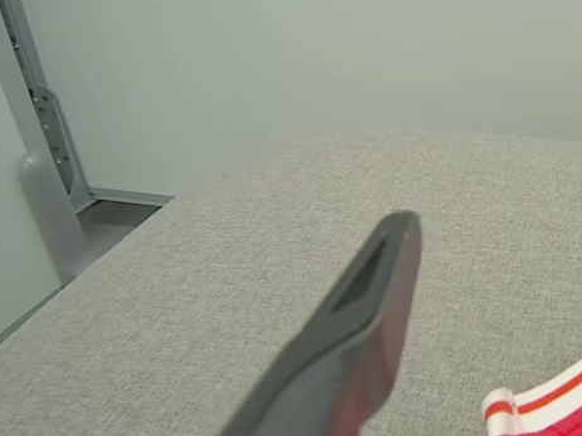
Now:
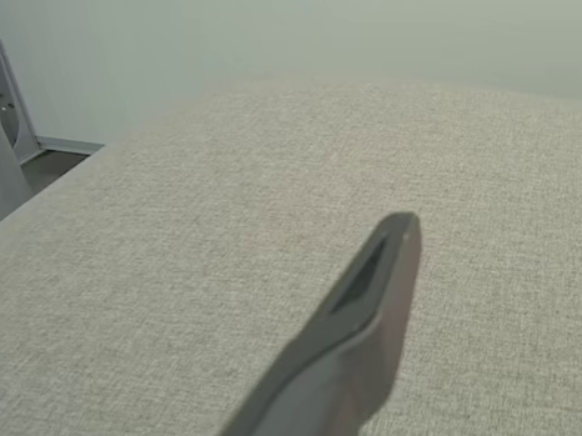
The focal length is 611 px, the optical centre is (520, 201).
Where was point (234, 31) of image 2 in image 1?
[277, 84]
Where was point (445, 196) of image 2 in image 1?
[496, 247]
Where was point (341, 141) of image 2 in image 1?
[393, 195]
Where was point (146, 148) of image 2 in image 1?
[210, 205]
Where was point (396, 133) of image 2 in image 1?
[444, 185]
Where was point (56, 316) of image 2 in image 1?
[140, 372]
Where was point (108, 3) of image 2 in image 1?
[159, 60]
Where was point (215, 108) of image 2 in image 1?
[271, 164]
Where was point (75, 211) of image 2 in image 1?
[149, 268]
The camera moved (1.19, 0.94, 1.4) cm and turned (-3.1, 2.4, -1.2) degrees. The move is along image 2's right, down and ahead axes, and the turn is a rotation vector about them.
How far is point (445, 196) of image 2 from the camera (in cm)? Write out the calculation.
Match in image 1: (496, 247)
Lens distortion: small
Without the rotation = (496, 247) rotated by (3.1, -2.4, 1.2) degrees = (470, 213)
Disparity in x = 470 − 445 = 25 px
Pixels from centre = 470 − 520 = -50 px
Depth = (focal length × move right − pixels from centre × move ahead) / disparity = (611 × 1.19 − (-50) × 1.4) / 25 = (727.09 − (-70)) / 25 = 797.09 / 25 = 31.9 cm
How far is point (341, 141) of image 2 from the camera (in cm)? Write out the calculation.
Match in image 1: (393, 195)
Lens distortion: small
Without the rotation = (393, 195) rotated by (3.1, -2.4, 1.2) degrees = (366, 159)
Disparity in x = 366 − 341 = 25 px
Pixels from centre = 366 − 520 = -154 px
Depth = (focal length × move right − pixels from centre × move ahead) / disparity = (611 × 1.19 − (-154) × 1.4) / 25 = (727.09 − (-215.6)) / 25 = 942.69 / 25 = 37.7 cm
